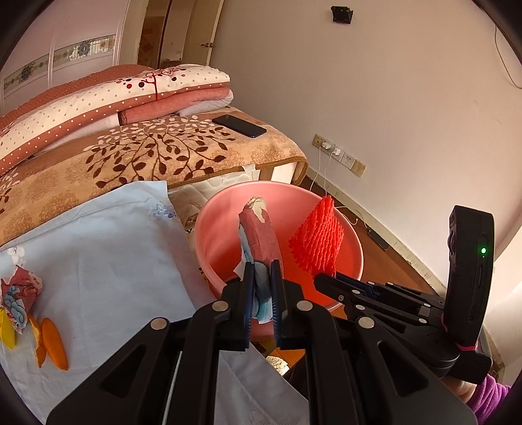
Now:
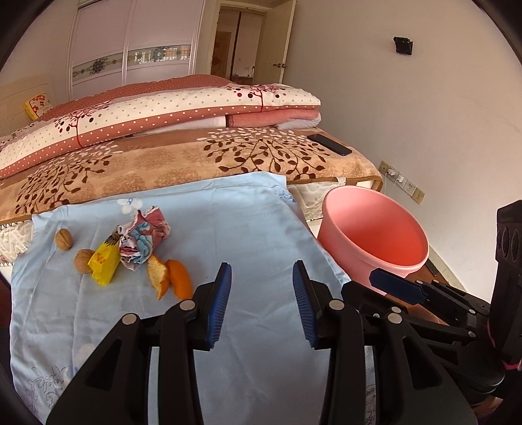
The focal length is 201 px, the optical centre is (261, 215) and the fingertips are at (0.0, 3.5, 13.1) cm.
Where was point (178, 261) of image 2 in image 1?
[51, 319]
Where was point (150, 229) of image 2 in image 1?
[21, 291]
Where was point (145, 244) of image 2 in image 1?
[17, 310]
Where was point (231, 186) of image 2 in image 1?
[98, 211]
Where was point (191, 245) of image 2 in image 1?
[61, 297]
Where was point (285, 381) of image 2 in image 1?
out of view
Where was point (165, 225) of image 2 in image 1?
[34, 280]
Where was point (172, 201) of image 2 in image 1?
[43, 244]
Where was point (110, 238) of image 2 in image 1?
out of view
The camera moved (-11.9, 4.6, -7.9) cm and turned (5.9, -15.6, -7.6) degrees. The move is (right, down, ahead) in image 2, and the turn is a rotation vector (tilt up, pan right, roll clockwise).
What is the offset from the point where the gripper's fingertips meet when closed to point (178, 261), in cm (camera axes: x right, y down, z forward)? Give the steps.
Same point in image 1: (51, 319)
Lens distortion: too large to triangulate
Depth by eye ≈ 24.1 cm
Right of the camera ≈ -10.8 cm
Down from the camera ≈ 5.9 cm
From the fingertips = (right, down, depth) − fingertips = (-10.8, 5.9, 24.1) − (0.0, 3.5, 13.1) = (-10.8, 2.4, 11.0) cm
Between the fingers? no
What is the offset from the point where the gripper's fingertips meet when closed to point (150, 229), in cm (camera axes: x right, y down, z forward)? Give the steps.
Same point in image 1: (21, 291)
Lens distortion: too large to triangulate
Depth by eye ≈ 22.4 cm
Right of the camera ≈ -13.9 cm
Down from the camera ≈ 1.8 cm
From the fingertips = (right, down, depth) − fingertips = (-13.9, 1.8, 22.4) − (0.0, 3.5, 13.1) = (-13.9, -1.7, 9.3) cm
Between the fingers? no
